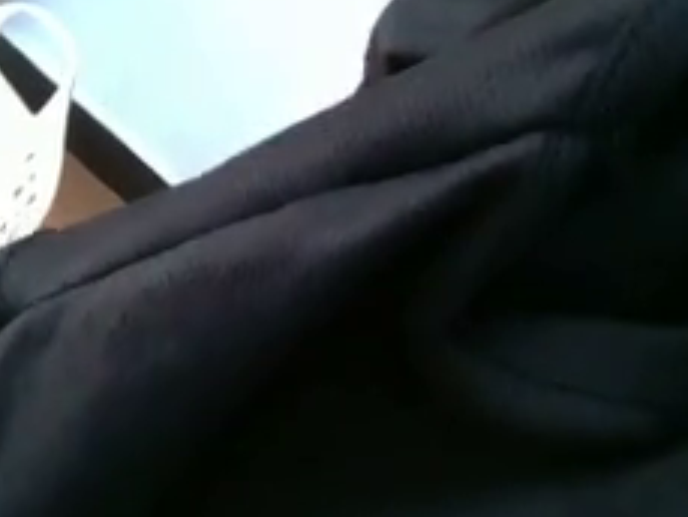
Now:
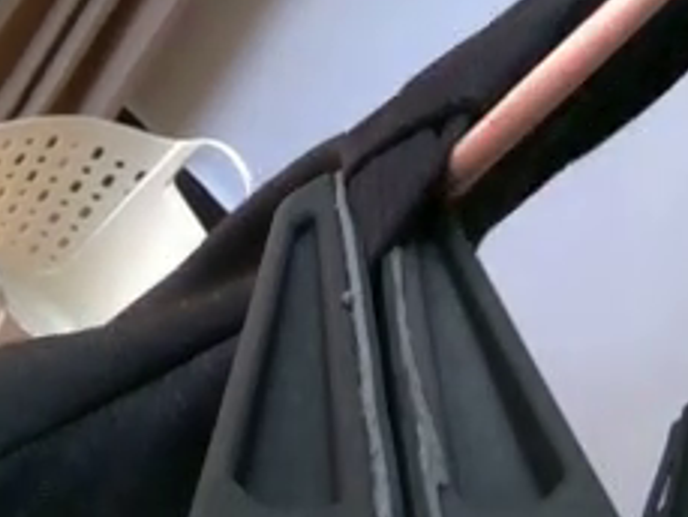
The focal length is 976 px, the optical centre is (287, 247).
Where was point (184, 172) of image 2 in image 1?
[0, 42]
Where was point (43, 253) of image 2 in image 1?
out of view
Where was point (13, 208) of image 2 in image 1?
out of view
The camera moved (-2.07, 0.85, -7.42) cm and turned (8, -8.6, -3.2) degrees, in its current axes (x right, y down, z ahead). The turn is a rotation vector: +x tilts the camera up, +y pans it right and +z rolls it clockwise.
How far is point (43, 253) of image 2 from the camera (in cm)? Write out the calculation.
Match in image 1: out of view, so can't triangulate
Depth ≈ 138.1 cm
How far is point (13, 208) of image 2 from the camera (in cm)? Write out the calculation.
Match in image 1: out of view, so can't triangulate
Depth ≈ 131.5 cm
